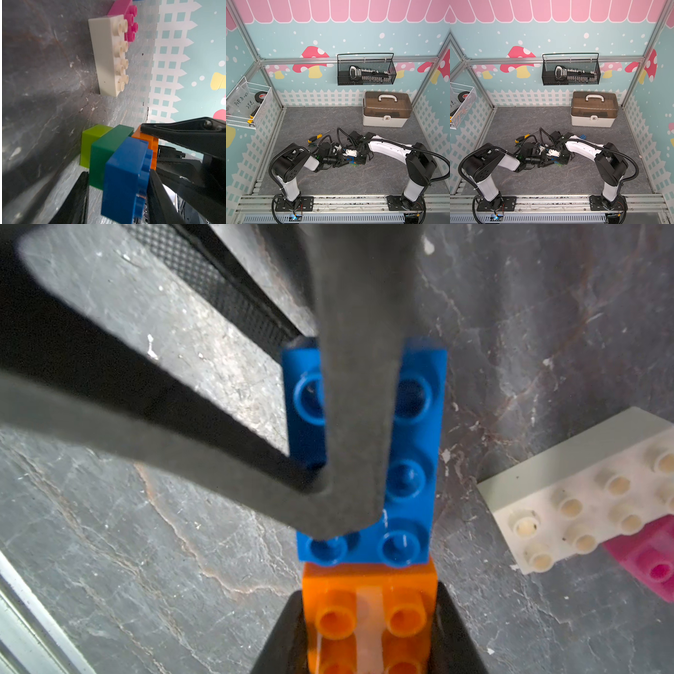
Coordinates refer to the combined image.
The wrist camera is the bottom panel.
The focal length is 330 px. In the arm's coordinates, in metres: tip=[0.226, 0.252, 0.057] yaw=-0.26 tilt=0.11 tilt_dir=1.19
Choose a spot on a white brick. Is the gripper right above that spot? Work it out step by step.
White brick: pixel (591, 487)
Spot straight below the gripper: (362, 617)
Offset right in the image ≈ 0.080 m
Offset up in the image ≈ 0.024 m
Image right, in the arm's axes = (cos(yaw), sin(yaw)) = (cos(-0.26), sin(-0.26)) = (0.966, -0.257)
Image up, in the arm's axes = (-sin(yaw), cos(yaw)) = (0.257, 0.966)
Move = offset right × image right + offset up × image up = 0.080 × (0.966, -0.257) + 0.024 × (0.257, 0.966) = (0.083, 0.003) m
Target = tip + move = (0.226, 0.252) + (0.083, 0.003) = (0.309, 0.255) m
Length of the move = √(0.083² + 0.003²) = 0.083 m
Lined up (within 0.02 m)? 0.083 ≥ 0.02, so no
